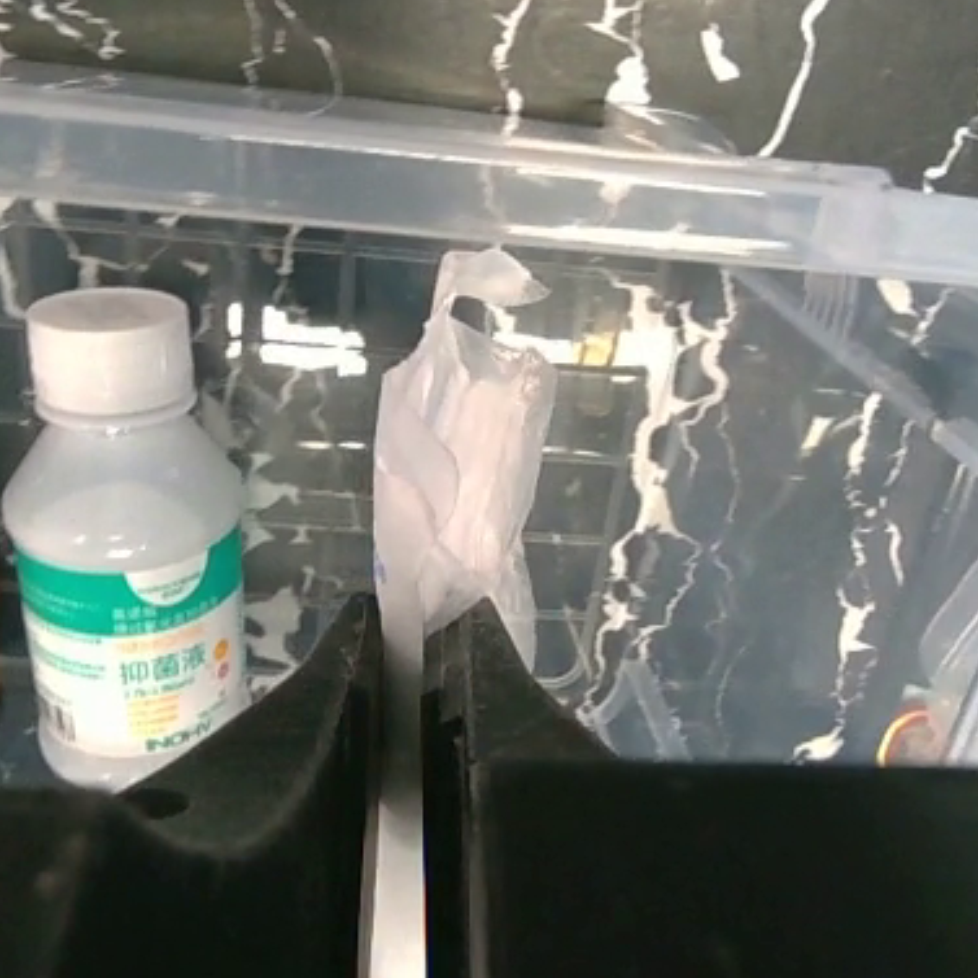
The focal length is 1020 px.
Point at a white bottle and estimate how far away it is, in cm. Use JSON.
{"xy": [125, 499], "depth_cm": 18.9}
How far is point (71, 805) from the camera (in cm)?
3.4
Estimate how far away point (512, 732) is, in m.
0.090
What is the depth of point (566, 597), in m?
0.257
